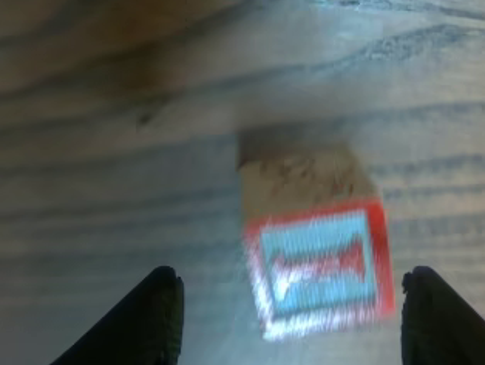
1. Is the red-bordered block at [317, 249] more than 5cm in width?
No
2. Estimate the camera's range to the red-bordered block at [317, 249]. Reply in plain English.
About 10.1cm.
